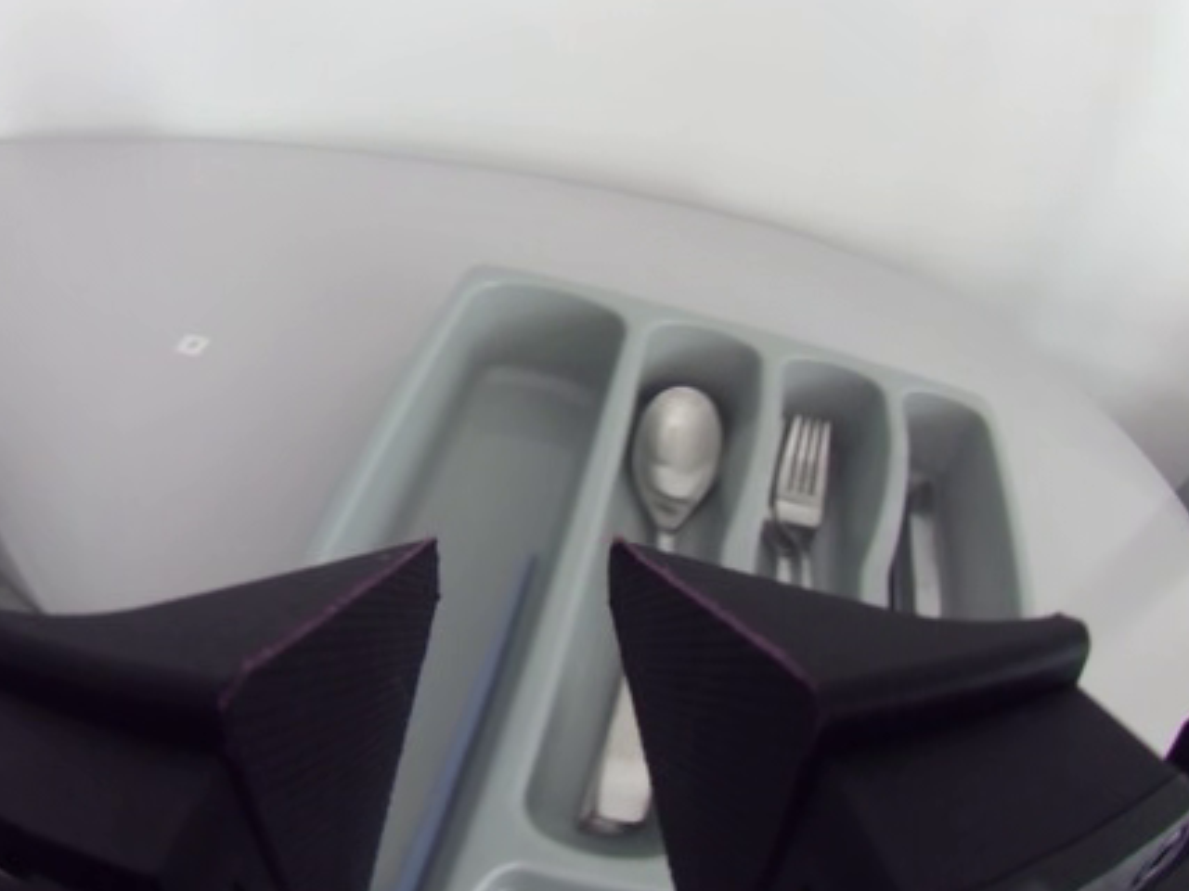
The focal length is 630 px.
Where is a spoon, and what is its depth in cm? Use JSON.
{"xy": [678, 444], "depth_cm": 28.3}
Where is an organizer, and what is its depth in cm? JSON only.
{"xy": [491, 471], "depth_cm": 29.1}
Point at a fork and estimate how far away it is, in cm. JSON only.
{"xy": [800, 474], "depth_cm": 28.7}
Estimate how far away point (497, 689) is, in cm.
21.9
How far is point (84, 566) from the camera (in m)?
0.234
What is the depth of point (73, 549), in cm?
23.9
